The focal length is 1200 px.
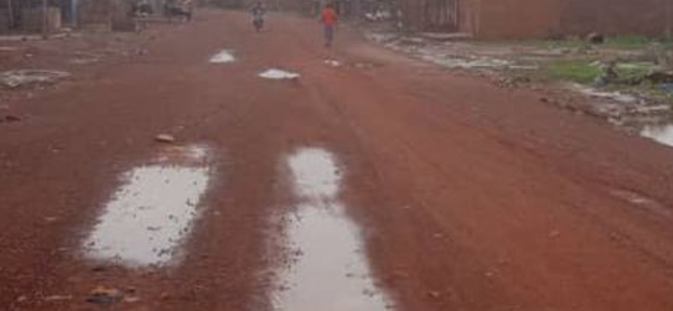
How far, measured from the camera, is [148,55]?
35744 millimetres

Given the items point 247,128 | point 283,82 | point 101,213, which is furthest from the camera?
point 283,82

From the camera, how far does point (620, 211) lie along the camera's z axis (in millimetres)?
9816

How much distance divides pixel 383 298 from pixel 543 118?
10.9 m

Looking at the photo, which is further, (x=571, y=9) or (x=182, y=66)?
(x=571, y=9)

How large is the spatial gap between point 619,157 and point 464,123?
355 cm

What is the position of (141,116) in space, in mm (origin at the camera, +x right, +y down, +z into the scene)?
(-2771, -563, 17586)

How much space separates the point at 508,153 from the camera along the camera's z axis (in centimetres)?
1345

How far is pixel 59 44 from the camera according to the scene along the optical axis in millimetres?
42839

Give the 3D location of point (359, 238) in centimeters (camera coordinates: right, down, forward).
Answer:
(18, 61, 891)

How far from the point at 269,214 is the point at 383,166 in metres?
2.79

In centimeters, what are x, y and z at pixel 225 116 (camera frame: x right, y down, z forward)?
(-158, -56, 1748)

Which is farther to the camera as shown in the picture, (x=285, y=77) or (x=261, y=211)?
(x=285, y=77)

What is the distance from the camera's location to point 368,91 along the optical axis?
2180cm

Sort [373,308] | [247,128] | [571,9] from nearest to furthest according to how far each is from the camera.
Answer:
[373,308] → [247,128] → [571,9]

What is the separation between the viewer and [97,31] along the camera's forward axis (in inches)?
2154

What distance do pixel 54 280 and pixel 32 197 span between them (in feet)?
10.6

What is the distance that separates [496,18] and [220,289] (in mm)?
37094

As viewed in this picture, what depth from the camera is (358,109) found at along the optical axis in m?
18.4

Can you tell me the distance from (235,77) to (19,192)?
1471 centimetres

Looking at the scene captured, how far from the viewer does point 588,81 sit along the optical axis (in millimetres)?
25223

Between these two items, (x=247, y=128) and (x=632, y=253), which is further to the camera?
(x=247, y=128)

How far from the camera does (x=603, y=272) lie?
7631 millimetres
